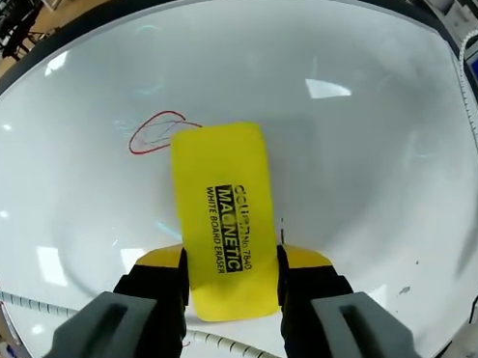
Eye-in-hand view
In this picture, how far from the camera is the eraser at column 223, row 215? 3.7 inches
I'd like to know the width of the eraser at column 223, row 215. 1.8 inches
